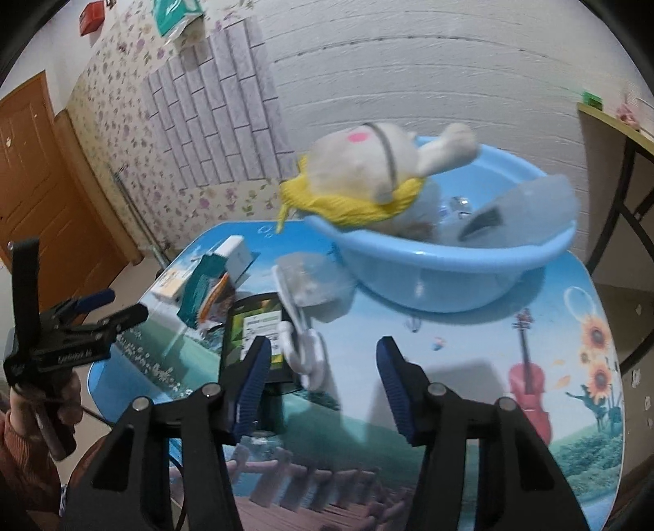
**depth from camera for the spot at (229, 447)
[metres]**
0.139 m

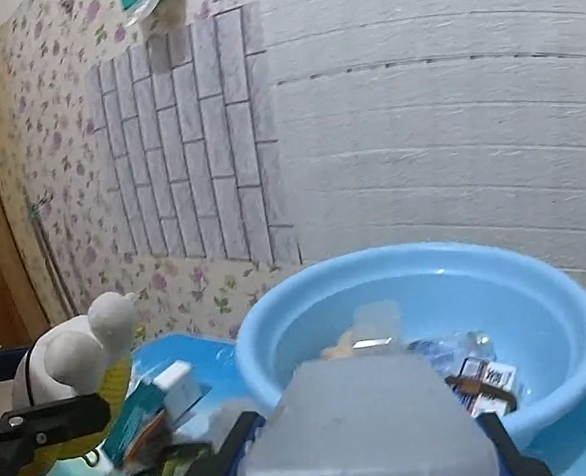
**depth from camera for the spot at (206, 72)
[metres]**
0.868 m

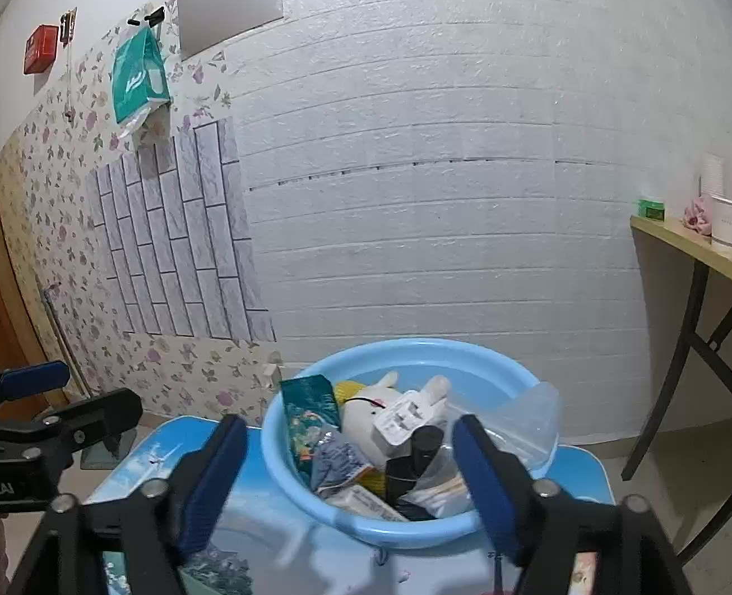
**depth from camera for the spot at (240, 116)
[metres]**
0.672 m

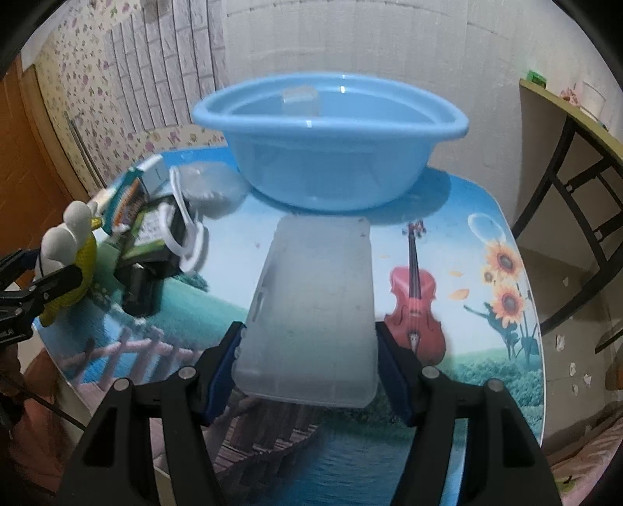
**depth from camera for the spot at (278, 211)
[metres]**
0.206 m

